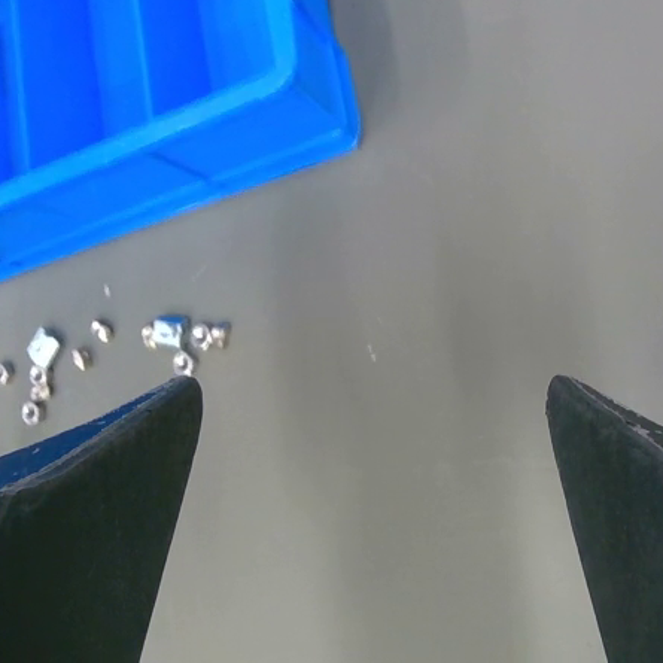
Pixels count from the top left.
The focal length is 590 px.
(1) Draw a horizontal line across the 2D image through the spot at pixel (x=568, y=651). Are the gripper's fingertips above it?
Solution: yes
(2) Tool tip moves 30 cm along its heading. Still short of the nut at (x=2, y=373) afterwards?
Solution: no
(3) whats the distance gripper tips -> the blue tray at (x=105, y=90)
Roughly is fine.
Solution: 0.32 m
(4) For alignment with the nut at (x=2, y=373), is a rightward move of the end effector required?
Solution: no
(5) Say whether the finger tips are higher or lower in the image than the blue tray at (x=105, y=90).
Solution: lower
